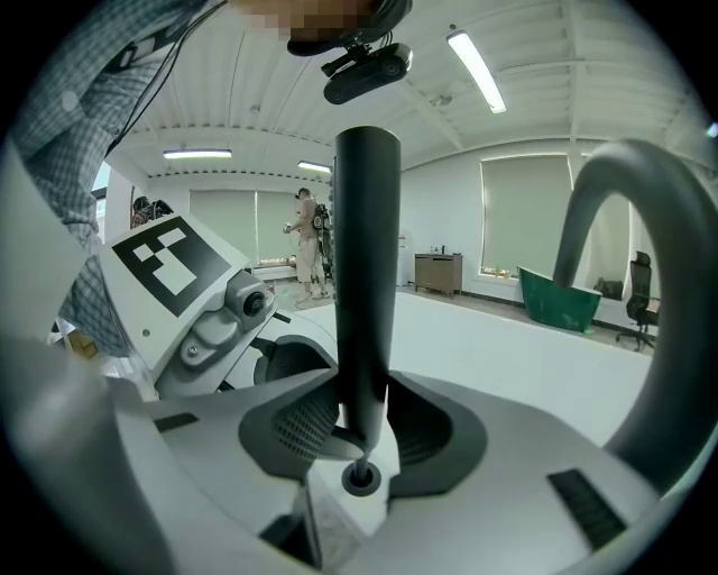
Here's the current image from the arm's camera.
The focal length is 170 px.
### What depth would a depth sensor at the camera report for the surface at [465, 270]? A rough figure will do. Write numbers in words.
Two hundred ninety-nine centimetres.

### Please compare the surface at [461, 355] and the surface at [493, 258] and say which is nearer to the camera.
The surface at [461, 355].

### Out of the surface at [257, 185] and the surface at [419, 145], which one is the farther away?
The surface at [257, 185].

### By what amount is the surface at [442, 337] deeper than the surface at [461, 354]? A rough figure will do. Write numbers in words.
Nine centimetres.

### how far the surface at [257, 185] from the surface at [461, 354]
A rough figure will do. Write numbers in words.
Five hundred nineteen centimetres.

